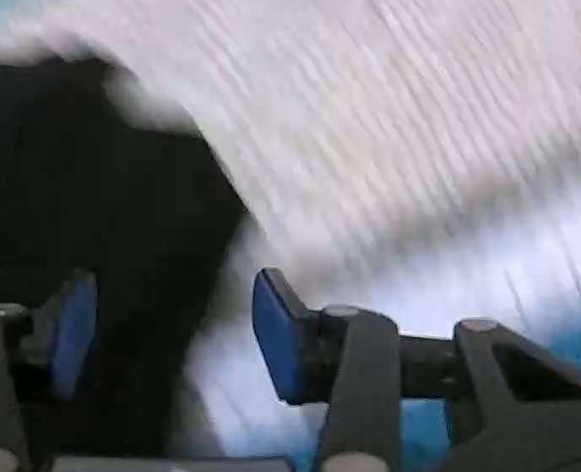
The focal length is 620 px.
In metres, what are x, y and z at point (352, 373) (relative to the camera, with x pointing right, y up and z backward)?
(0.009, -0.018, -0.082)

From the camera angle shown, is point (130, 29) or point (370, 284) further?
point (130, 29)

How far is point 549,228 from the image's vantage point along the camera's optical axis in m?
0.23

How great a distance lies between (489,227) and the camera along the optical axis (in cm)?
23.3

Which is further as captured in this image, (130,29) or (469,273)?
(130,29)

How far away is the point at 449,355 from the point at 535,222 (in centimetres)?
15.2

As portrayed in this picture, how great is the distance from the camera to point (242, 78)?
0.972 feet

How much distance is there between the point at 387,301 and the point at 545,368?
144 millimetres

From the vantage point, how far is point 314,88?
0.28m

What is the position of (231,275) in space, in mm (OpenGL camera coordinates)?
(-21, -15, -232)

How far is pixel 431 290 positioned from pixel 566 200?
64 mm

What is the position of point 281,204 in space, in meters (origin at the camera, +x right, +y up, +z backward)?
(-0.004, 0.013, -0.255)

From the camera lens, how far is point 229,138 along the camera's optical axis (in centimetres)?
28.0

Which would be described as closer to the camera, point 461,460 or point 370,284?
point 461,460

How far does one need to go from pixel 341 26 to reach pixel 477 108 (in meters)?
0.08

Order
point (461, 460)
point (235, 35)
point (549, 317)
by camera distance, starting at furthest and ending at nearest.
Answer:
1. point (235, 35)
2. point (549, 317)
3. point (461, 460)

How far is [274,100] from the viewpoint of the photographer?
0.28 meters

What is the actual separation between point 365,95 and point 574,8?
11.4 centimetres

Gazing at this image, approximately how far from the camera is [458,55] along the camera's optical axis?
271 millimetres

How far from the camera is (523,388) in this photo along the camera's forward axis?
8.7 cm

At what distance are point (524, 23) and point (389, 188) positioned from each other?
0.11m

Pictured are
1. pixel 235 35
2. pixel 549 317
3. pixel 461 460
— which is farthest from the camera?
pixel 235 35

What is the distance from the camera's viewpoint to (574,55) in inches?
10.03
